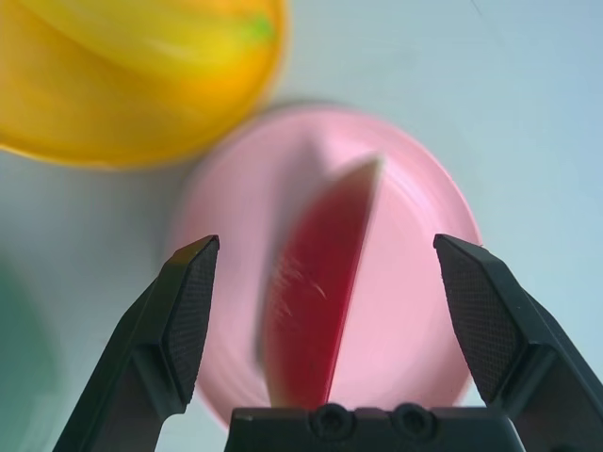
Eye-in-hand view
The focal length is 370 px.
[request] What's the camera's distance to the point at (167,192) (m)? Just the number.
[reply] 0.189
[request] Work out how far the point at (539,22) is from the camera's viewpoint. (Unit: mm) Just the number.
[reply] 329
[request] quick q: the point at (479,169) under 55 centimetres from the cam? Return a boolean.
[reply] True
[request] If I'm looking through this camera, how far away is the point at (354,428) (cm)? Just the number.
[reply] 6.1
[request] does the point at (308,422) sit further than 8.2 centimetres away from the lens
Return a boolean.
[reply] False
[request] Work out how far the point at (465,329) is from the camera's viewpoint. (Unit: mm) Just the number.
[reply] 104
